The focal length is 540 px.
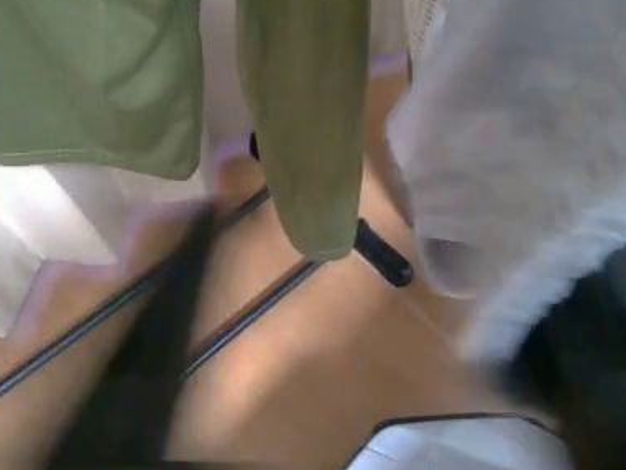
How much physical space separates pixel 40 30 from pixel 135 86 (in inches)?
2.73

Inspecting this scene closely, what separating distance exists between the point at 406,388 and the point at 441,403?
53 millimetres

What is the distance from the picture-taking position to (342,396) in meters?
0.785

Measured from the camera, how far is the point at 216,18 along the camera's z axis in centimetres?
67.9

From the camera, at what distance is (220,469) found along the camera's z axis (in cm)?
73.8

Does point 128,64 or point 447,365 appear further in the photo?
point 447,365

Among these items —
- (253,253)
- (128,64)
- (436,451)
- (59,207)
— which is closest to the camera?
(128,64)

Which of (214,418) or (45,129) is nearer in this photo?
(45,129)

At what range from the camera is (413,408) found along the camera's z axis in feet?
2.551

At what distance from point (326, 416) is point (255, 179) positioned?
0.422m

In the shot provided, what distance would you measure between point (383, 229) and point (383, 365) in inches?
9.31

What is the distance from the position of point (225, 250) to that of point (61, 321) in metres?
0.276

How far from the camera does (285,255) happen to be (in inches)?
35.19

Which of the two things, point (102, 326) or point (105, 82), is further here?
point (102, 326)

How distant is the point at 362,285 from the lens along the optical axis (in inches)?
34.30

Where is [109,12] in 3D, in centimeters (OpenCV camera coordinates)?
(-12.7, -13.9, 33.1)

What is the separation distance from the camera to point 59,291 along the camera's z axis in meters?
0.855

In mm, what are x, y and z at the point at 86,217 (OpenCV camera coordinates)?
(-320, -24, 753)

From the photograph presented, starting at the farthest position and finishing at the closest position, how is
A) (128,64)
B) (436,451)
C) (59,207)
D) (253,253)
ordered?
(253,253)
(59,207)
(436,451)
(128,64)

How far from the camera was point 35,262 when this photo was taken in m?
0.834

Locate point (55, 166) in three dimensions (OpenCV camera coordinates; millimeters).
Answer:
(-322, -85, 666)

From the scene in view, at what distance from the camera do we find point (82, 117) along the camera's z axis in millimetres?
424

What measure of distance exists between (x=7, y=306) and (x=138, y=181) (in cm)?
26.7
